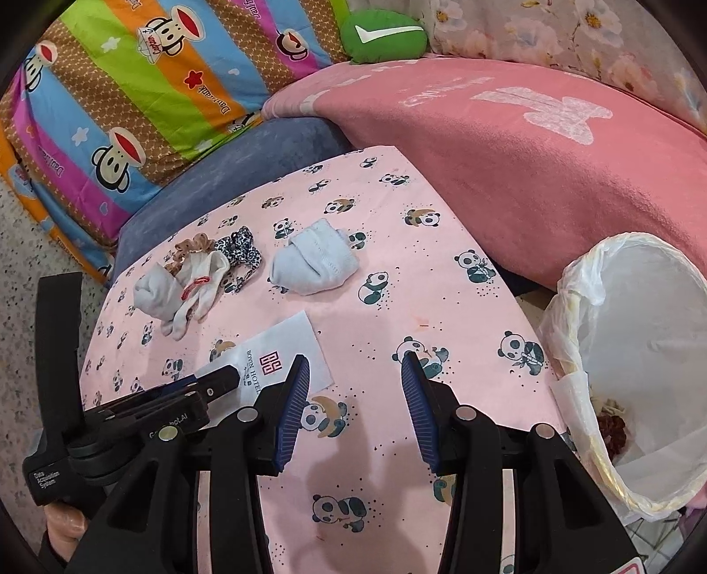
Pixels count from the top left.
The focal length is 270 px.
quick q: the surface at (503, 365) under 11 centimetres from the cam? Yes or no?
no
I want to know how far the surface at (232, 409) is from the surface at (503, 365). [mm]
198 millimetres
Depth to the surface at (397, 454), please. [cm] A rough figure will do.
14 centimetres
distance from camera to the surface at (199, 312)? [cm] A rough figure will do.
26 centimetres
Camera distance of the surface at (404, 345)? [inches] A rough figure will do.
7 inches
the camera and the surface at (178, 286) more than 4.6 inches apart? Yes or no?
yes
